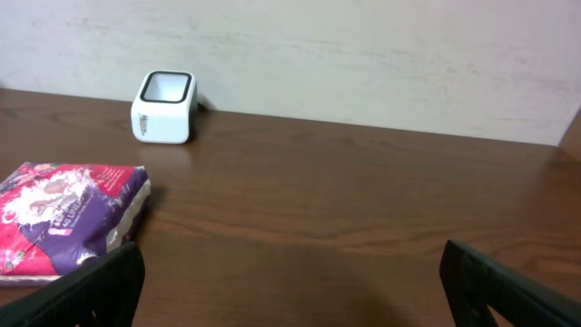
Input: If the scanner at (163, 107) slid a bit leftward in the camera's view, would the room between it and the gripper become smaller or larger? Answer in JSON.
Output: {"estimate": "larger"}
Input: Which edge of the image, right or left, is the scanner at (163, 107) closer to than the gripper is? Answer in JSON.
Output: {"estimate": "left"}
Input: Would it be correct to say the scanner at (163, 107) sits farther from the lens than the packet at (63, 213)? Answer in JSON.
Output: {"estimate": "yes"}
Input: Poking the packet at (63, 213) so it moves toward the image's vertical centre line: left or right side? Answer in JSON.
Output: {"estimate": "left"}
